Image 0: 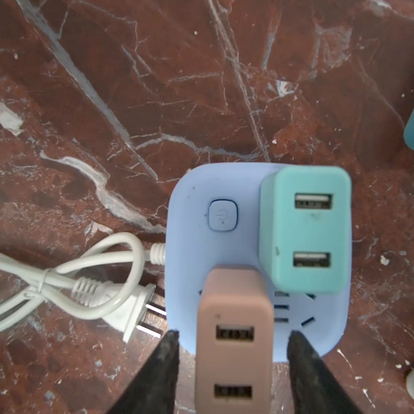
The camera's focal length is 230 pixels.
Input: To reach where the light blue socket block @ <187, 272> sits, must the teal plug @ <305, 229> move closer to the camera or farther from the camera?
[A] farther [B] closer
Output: A
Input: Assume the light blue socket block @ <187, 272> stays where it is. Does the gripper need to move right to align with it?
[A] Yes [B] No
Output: B
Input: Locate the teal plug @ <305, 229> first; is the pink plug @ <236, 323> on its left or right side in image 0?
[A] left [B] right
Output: A
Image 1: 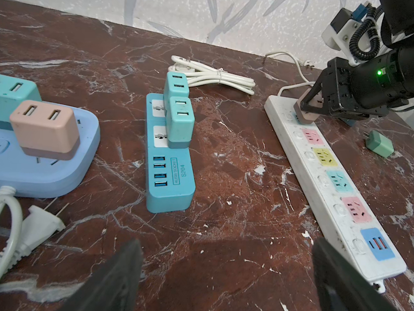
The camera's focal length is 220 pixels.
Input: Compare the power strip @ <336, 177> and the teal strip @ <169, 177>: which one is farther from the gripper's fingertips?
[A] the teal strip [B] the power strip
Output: B
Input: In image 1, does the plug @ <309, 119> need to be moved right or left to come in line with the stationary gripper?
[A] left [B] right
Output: A
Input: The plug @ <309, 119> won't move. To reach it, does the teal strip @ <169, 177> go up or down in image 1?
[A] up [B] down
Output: A
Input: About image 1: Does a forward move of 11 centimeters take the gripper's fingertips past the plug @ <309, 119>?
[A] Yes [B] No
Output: B
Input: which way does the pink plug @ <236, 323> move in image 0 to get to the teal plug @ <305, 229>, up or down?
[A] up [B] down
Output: A
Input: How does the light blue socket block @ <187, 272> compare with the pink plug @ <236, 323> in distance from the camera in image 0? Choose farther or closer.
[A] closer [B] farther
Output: B
